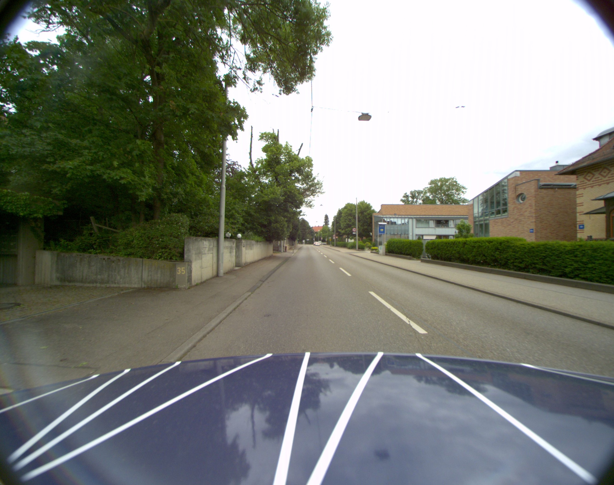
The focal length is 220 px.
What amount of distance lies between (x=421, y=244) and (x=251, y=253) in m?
13.7

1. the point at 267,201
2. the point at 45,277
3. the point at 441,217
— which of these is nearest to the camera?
the point at 45,277

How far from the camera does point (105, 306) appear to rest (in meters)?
5.30

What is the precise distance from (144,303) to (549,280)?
12951mm

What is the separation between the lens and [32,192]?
7.91 m

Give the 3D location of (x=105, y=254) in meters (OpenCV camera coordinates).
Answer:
(-6.71, 0.31, 7.13)

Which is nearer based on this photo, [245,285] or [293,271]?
[245,285]

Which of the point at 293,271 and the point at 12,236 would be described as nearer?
the point at 12,236

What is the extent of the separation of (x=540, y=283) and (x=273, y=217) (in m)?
15.5

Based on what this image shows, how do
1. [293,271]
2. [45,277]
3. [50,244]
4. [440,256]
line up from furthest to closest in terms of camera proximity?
[440,256] → [293,271] → [50,244] → [45,277]

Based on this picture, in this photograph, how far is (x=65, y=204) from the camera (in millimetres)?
7878

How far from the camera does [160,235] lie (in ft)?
21.9

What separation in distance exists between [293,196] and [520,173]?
68.2 feet

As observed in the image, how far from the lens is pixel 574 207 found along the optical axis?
1801 cm

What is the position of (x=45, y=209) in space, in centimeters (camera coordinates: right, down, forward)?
(-811, -107, 665)

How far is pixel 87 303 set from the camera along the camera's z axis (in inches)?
217

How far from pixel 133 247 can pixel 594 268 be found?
14211 millimetres

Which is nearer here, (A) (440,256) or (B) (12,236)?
(B) (12,236)

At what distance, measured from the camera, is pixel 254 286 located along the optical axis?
826 centimetres

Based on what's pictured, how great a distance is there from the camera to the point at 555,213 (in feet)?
59.1

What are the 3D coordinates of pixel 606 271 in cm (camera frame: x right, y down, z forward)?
(885, 77, 639)

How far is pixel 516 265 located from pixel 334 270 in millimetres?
8128

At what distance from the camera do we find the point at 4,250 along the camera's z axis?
262 inches
